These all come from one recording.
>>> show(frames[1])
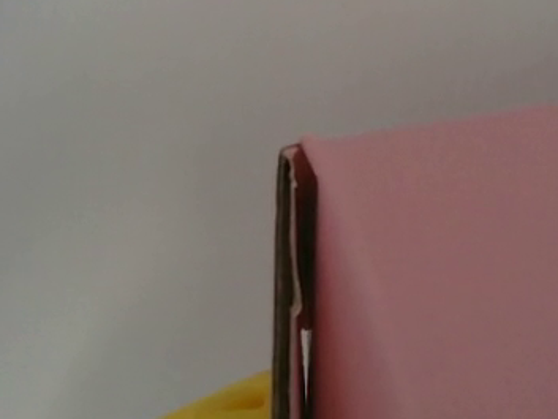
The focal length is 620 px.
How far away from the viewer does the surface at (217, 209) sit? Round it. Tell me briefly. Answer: Around 22 centimeters.
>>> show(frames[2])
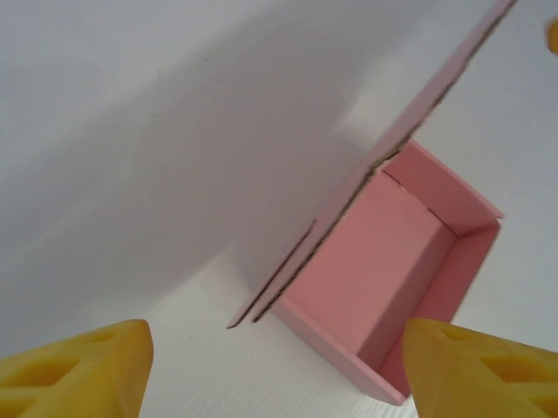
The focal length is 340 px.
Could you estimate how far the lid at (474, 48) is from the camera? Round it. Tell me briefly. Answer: 35 centimeters or so.
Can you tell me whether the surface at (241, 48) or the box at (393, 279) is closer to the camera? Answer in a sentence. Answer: The closer one is the box at (393, 279).
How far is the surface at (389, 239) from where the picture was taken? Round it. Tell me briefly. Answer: 26 centimeters or so.
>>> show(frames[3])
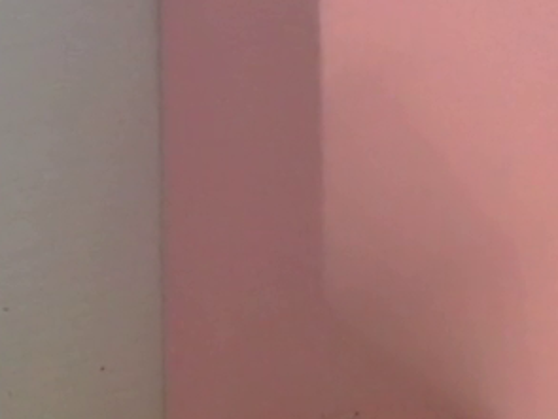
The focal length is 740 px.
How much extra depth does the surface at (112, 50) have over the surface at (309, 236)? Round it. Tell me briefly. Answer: Just about 2 centimeters.
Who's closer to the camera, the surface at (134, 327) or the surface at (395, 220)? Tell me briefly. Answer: Looks like the surface at (395, 220).
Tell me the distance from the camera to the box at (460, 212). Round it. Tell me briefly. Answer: Depth: 9 centimeters.
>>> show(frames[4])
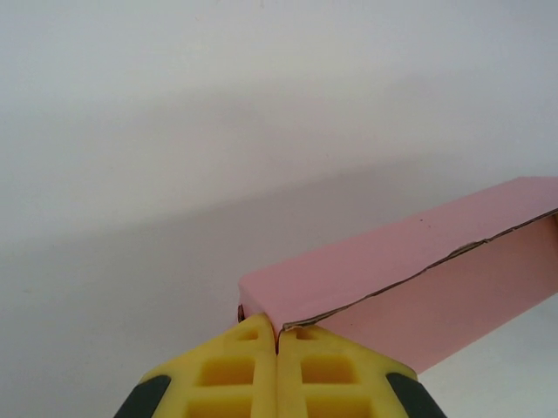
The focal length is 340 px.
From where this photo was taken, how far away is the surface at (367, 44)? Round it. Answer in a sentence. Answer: It's roughly 31 centimeters from the lens.
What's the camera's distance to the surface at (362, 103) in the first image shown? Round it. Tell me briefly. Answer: About 20 centimeters.
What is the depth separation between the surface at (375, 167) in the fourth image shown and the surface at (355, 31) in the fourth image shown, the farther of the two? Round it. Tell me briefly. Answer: Roughly 6 centimeters.
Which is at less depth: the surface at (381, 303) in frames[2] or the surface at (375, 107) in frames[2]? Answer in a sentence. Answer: The surface at (381, 303) in frames[2] is closer.
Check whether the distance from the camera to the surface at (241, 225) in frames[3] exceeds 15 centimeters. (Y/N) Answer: N
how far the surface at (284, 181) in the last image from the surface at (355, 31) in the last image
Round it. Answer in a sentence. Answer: My estimate is 18 centimeters.
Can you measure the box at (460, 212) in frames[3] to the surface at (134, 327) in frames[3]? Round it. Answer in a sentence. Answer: My estimate is 5 centimeters.
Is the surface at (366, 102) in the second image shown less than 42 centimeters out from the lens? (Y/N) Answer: Y
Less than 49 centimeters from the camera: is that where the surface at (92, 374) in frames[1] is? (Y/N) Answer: Y
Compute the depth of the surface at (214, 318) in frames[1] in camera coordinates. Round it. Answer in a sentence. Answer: It's about 22 centimeters away.
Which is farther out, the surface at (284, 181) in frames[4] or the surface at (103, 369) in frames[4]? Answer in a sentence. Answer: My answer is the surface at (284, 181) in frames[4].
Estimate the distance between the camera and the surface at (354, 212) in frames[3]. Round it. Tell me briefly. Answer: Roughly 8 centimeters from the viewpoint.
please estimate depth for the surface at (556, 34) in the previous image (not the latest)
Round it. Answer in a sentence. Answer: Its depth is about 9 centimeters.
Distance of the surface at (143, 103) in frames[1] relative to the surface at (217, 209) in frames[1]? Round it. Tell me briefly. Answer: 4 centimeters
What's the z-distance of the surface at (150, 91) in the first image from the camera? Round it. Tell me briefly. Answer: Estimated at 21 centimeters.
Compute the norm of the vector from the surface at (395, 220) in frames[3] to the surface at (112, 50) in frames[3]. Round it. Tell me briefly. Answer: Roughly 4 centimeters.
